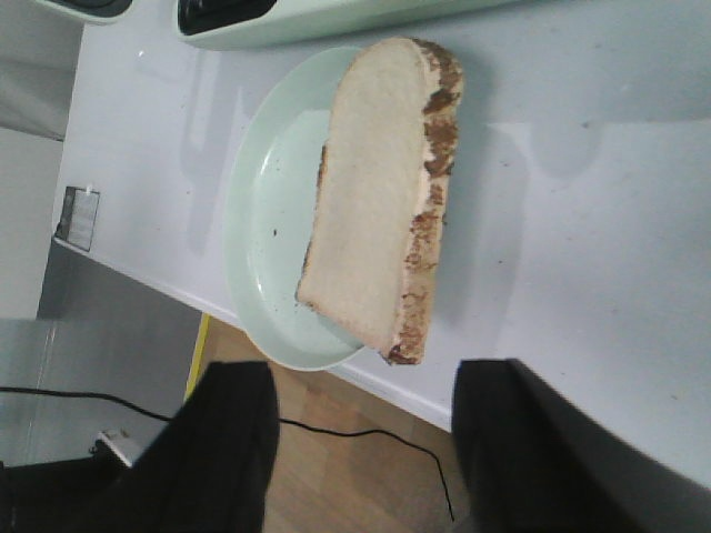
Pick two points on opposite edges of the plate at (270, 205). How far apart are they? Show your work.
Physical size ≈ 17.6 cm
Edges: (290, 72), (294, 367)
Size in pixels = √((294 − 290)² + (367 − 72)²) = 295 px
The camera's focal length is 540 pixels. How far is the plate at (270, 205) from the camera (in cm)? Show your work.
Depth = focal length × physical size ÷ size in pixels = 540 × 17.6 ÷ 295 = 32.2 cm
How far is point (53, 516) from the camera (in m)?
0.443
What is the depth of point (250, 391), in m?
0.098
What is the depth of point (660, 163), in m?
0.186
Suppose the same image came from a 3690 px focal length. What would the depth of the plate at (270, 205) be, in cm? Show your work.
Depth = focal length × physical size ÷ size in pixels = 3690 × 17.6 ÷ 295 = 220.1 cm
